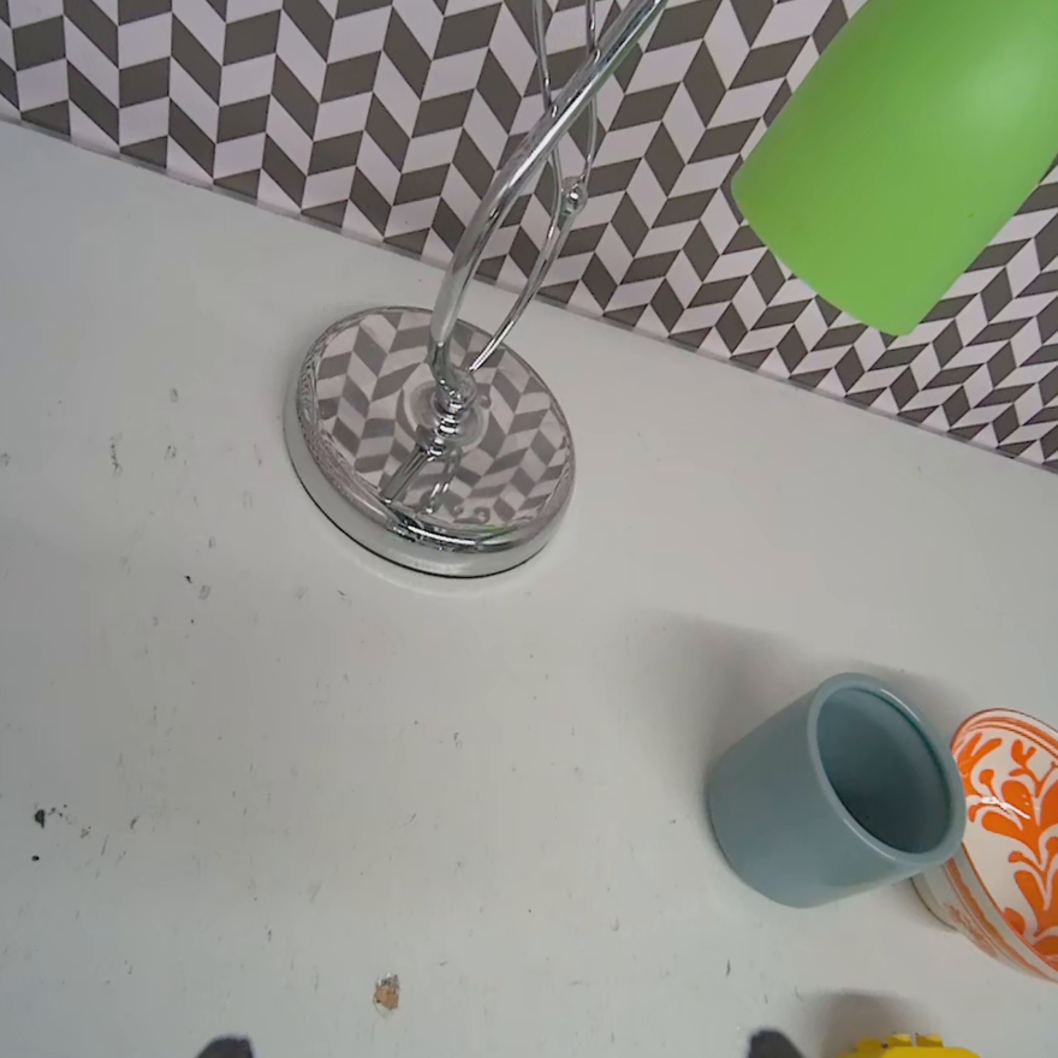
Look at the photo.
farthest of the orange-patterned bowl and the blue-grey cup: The orange-patterned bowl.
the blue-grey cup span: 3.8 in.
